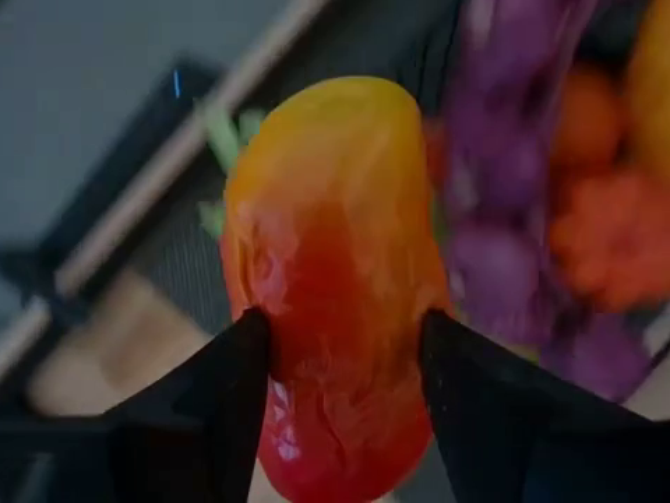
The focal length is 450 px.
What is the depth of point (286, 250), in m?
0.102
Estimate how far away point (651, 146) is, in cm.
24.0
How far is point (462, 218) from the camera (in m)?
0.215
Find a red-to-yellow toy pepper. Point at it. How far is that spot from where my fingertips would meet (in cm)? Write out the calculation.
Where the fingertips would meet: pixel (349, 334), depth ≈ 11.0 cm
Red-to-yellow toy pepper: pixel (332, 266), depth ≈ 10.0 cm
Ahead = object depth - fingertip depth = 10.0 - 11.0 = -1.0 cm
Right of the fingertips ≈ -0.5 cm
Down from the fingertips ≈ -1.7 cm
Distance = √(ahead² + right² + down²) = √((-1.0)² + (-0.5)² + (-1.7)²) = 2.0 cm
